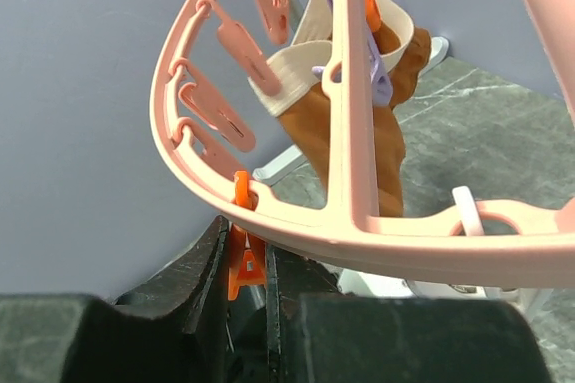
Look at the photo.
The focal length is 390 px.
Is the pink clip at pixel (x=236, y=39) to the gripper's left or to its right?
left
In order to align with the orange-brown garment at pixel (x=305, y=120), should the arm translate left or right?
right
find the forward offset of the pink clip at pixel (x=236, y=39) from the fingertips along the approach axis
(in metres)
0.151
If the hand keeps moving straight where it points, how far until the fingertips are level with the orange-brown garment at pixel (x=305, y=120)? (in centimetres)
13.2
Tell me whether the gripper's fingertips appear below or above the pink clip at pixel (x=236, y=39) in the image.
below
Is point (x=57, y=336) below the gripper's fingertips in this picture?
yes
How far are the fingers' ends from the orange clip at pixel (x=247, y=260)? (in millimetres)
13
